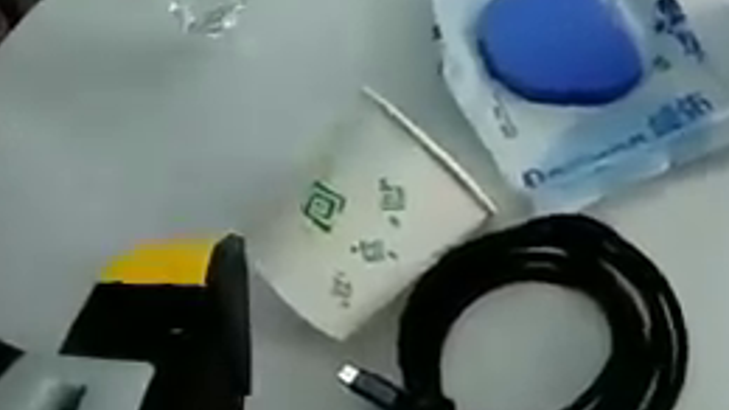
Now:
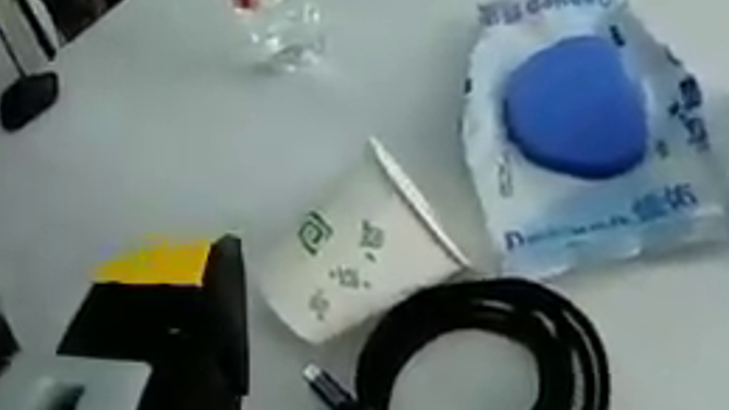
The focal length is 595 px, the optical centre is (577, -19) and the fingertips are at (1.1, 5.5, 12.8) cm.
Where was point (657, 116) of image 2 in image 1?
[643, 35]
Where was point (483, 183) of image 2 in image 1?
[482, 127]
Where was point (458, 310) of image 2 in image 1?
[499, 264]
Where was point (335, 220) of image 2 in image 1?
[345, 187]
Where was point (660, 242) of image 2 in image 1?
[686, 154]
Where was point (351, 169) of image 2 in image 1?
[348, 127]
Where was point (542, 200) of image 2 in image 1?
[551, 133]
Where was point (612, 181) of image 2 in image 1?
[616, 103]
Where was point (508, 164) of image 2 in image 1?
[502, 104]
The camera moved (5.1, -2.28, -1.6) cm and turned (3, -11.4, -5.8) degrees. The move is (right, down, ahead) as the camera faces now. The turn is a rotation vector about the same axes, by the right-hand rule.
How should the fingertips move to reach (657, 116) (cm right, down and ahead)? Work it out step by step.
Match in image 1: (643, 35)
Lens distortion: small
With the camera's turn undone = (643, 35) rotated by (-3, 11.4, 5.8) degrees = (760, 83)
Shift in x = 760 - 657 = 103 px
Pixels from centre = 760 - 577 = 183 px
Depth = (focal length * move right - pixels from centre * move ahead) / shift = (595 * 5.1 - 183 * (-1.6)) / 103 = (3034.5 - (-292.8)) / 103 = 3327.3 / 103 = 32.3 cm
Right of the camera: about 4.4 cm
Down from the camera: about 7.5 cm
Offset = (right, down, depth) - fingertips = (4.4, 7.5, 32.3) - (1.1, 5.5, 12.8) = (3.3, 2.0, 19.5) cm
Between the fingers? no
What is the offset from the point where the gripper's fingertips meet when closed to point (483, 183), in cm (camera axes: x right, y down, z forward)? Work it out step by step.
Match in image 1: (482, 127)
Lens distortion: small
With the camera's turn undone = (482, 127) rotated by (-3, 11.4, 5.8) degrees = (585, 154)
Shift in x = 585 - 483 = 102 px
Pixels from centre = 585 - 577 = 8 px
Depth = (focal length * move right - pixels from centre * move ahead) / shift = (595 * 5.1 - 8 * (-1.6)) / 102 = (3034.5 - (-12.8)) / 102 = 3047.3 / 102 = 29.9 cm
Right of the camera: about -4.9 cm
Down from the camera: about 10.7 cm
Offset = (right, down, depth) - fingertips = (-4.9, 10.7, 29.9) - (1.1, 5.5, 12.8) = (-6.0, 5.2, 17.1) cm
Between the fingers? no
